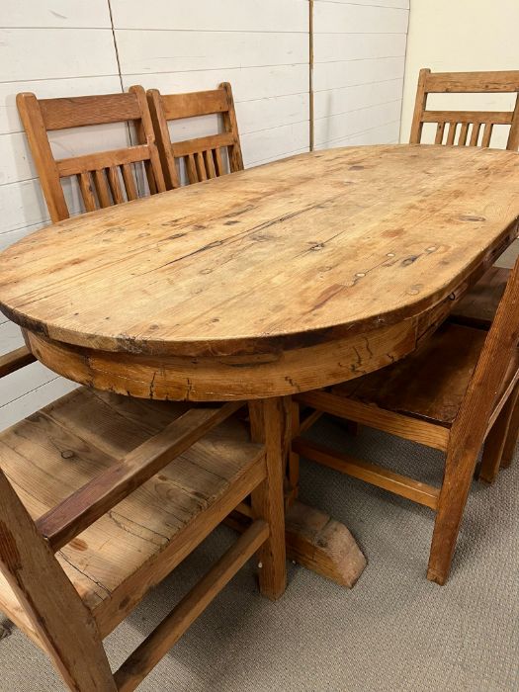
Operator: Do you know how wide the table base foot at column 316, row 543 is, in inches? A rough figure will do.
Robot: 5 in
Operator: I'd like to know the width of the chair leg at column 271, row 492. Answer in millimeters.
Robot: 65 mm
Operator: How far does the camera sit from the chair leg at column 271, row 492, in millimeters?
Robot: 1367 mm
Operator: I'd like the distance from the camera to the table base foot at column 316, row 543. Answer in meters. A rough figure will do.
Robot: 1.54 m
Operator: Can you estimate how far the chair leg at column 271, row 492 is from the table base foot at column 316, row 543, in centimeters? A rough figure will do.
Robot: 26 cm
